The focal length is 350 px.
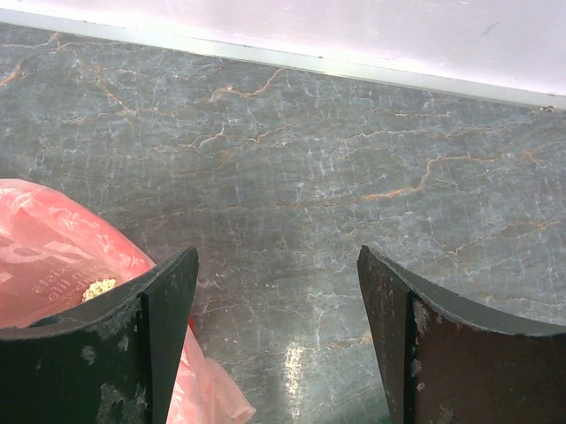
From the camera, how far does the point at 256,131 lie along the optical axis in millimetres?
449

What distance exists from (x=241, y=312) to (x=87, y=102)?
13.09 inches

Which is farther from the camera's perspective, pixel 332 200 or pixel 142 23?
pixel 142 23

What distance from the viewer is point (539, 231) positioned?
0.44 metres

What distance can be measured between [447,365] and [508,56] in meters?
0.51

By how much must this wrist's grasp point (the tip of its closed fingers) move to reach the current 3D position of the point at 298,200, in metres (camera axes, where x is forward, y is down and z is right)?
(0.285, -0.034, 0.024)

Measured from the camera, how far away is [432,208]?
1.451 feet

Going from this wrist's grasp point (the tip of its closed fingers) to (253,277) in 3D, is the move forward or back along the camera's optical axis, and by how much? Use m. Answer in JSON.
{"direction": "forward", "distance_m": 0.264}

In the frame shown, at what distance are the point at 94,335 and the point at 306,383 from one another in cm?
37.4

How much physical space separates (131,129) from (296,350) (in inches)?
13.43

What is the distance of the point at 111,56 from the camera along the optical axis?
45.8cm

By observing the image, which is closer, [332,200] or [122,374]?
[122,374]

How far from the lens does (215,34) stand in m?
0.47

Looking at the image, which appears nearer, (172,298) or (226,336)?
(172,298)

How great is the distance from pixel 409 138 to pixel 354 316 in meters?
0.24

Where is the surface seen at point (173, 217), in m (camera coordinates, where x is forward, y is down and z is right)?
(0.421, 0.006, -0.131)

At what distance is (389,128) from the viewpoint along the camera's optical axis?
46.0 cm

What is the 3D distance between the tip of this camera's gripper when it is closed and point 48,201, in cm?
14.3

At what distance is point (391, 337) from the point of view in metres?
0.11

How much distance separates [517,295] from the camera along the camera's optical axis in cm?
42.7

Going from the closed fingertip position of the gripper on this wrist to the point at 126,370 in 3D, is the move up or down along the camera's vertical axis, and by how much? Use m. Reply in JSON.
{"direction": "down", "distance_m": 0.020}

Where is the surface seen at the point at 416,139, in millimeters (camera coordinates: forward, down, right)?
(459, -98, 180)

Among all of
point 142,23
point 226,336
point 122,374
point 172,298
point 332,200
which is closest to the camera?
point 122,374

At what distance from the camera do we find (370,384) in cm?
39.7

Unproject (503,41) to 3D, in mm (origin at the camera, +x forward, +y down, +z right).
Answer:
(418, -210, 272)

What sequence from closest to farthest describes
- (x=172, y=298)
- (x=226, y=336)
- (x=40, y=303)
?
(x=172, y=298)
(x=40, y=303)
(x=226, y=336)

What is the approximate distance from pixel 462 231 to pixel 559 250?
0.13 m
